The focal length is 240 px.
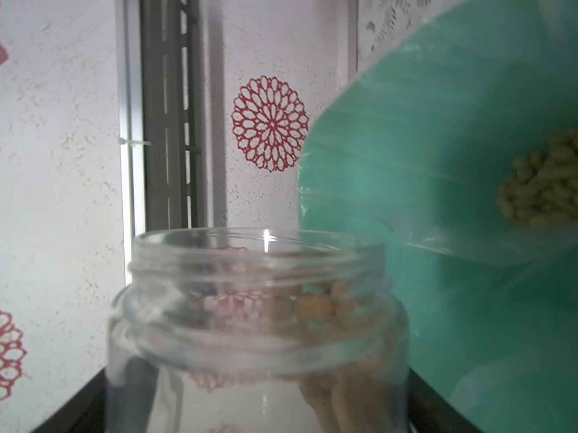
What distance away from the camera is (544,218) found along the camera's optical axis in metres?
0.258

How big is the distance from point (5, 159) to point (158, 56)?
9.31 inches

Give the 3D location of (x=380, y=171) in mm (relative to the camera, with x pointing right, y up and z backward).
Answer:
(80, 38, -227)

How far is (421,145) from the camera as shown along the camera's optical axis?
0.732ft

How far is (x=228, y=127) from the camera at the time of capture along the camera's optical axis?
43.0 cm

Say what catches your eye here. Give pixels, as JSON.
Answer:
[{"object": "lidless clear jar", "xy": [257, 300]}]

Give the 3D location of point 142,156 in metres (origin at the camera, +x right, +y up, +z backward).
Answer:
(-0.217, 0.084, -0.335)

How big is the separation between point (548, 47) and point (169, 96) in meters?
0.348

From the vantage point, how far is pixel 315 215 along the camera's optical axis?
23.2cm

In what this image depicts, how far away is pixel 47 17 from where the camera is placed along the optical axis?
284 millimetres

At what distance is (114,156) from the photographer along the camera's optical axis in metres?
0.332

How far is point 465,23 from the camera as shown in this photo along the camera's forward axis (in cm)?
11.8

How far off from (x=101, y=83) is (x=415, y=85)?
39.6 centimetres

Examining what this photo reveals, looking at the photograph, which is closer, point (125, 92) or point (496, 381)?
point (496, 381)

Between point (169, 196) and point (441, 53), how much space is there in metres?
0.319

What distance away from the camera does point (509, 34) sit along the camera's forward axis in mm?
124

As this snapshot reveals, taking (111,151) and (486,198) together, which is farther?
(111,151)

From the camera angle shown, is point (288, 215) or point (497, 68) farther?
point (288, 215)
